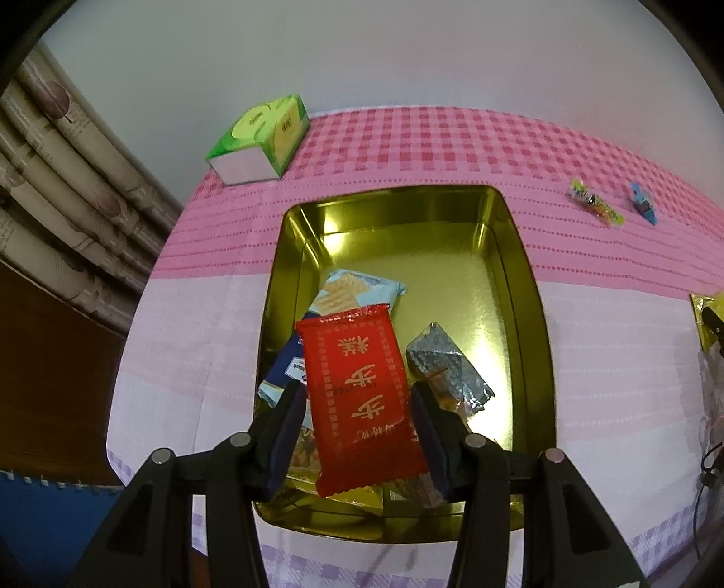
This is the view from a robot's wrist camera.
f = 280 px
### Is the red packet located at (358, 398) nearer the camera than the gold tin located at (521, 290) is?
Yep.

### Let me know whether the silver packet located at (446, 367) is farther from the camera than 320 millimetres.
Nope.

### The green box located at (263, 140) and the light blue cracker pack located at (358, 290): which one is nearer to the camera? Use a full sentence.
Comparing the green box located at (263, 140) with the light blue cracker pack located at (358, 290), the nearer to the camera is the light blue cracker pack.

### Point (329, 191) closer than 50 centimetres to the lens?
Yep.

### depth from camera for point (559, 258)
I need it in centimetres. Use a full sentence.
In this image, the depth of point (559, 258) is roughly 19.7 centimetres.

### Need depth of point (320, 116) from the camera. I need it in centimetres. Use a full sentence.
From where the picture was taken, point (320, 116) is about 36.5 centimetres away.

